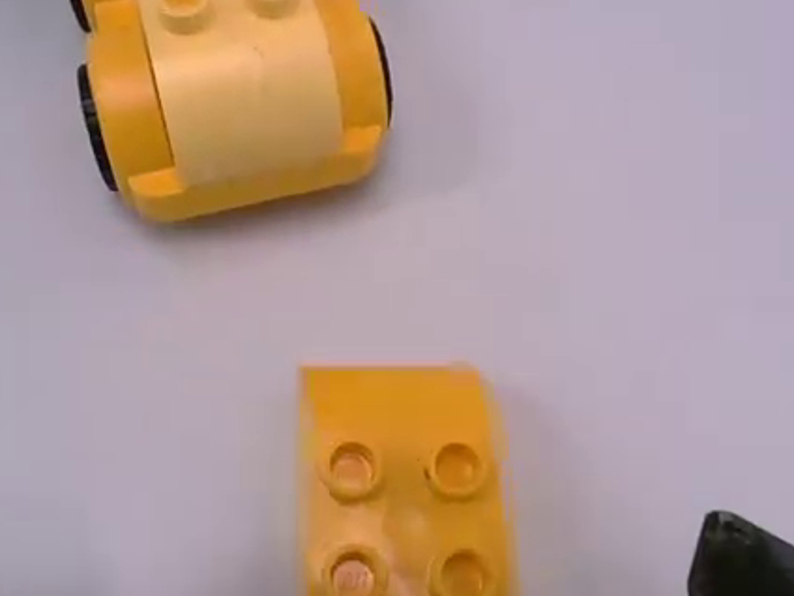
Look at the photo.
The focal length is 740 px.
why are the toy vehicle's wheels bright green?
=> they're black, not green
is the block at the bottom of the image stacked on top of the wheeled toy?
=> No, it's sitting separately on the surface.
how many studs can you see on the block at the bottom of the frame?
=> four
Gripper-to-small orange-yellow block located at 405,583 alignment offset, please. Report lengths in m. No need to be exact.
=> right: 0.01 and down: 0.01
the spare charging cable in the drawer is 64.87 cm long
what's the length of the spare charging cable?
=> 64.87 cm
